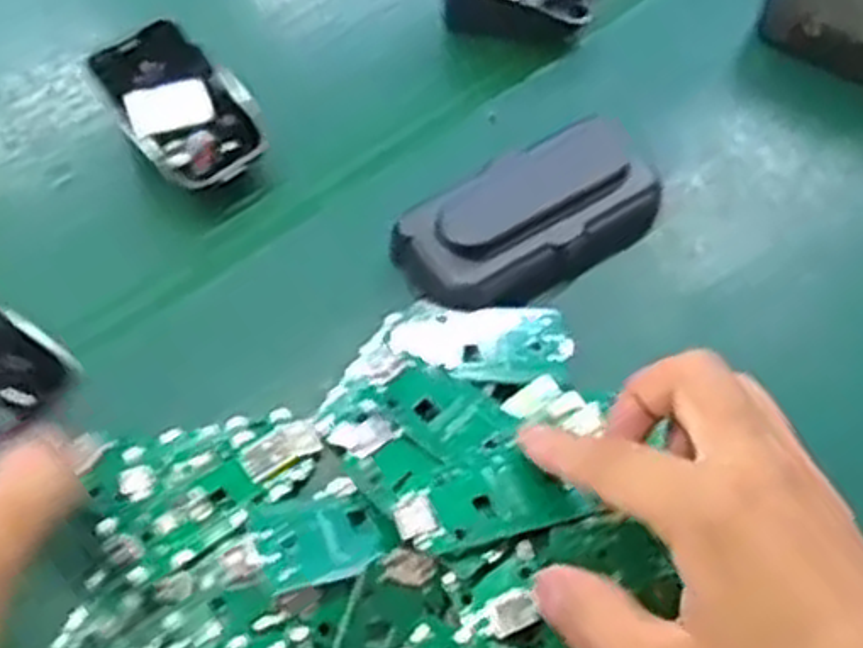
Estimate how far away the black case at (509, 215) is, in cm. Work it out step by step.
Edges: (415, 293), (642, 157)
True size ≈ 10.3 cm
Apparent size = √((642 − 415)² + (293 − 157)²) = 265 px
Focal length ≈ 1120 px
Distance from the camera = focal length × true size / apparent size = 1120 × 10.3 / 265 = 43.5 cm
